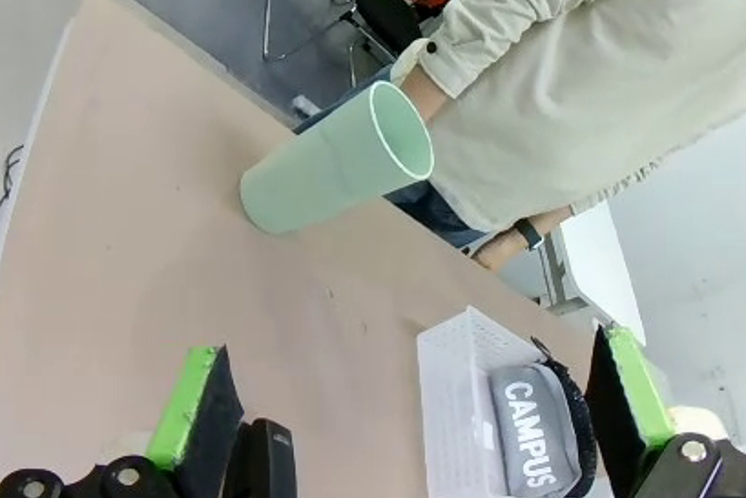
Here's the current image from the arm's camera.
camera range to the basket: 0.650 m
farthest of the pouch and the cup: the pouch
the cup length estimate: 0.172 m
